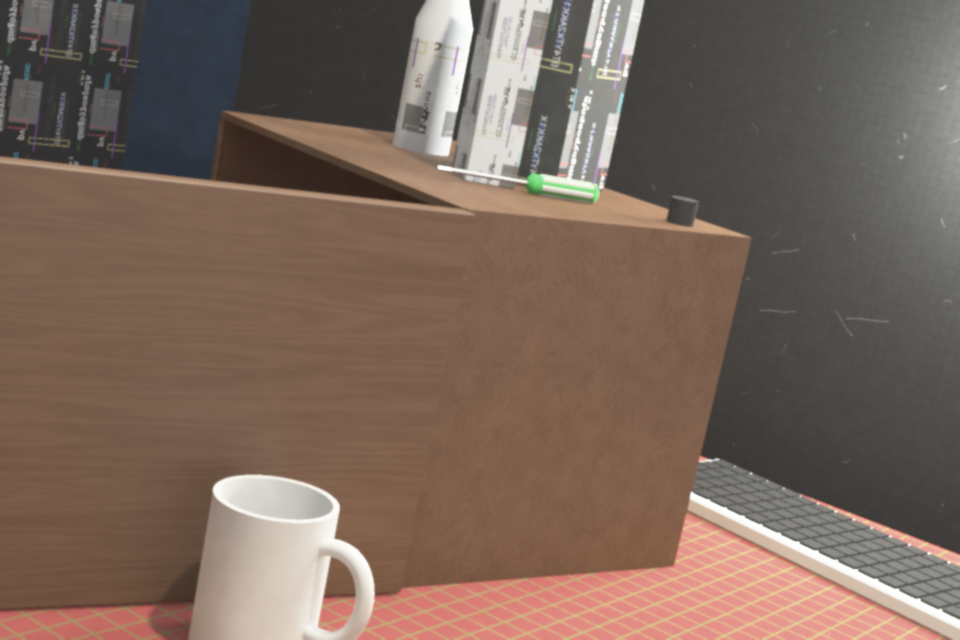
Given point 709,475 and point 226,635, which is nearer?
point 226,635

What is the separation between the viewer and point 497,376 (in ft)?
3.318

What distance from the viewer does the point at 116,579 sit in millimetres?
896

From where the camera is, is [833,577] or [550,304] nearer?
[550,304]

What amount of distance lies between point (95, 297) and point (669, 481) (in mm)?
478

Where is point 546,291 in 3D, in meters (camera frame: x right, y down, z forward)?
(0.045, -0.019, 1.015)

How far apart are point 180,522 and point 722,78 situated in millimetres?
852

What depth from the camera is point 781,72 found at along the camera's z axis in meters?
1.507

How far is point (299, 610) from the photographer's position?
33.66 inches

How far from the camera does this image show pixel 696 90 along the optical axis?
156.5 cm

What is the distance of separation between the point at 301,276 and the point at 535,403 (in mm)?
214

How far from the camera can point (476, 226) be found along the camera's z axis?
0.967 metres

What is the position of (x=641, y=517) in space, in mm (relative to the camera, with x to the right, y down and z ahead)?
(120, 147, 1127)

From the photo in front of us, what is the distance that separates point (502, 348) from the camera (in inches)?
39.65

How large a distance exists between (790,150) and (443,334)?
660mm

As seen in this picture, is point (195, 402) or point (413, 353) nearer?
point (195, 402)

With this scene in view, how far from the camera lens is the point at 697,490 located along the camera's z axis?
131.3 centimetres
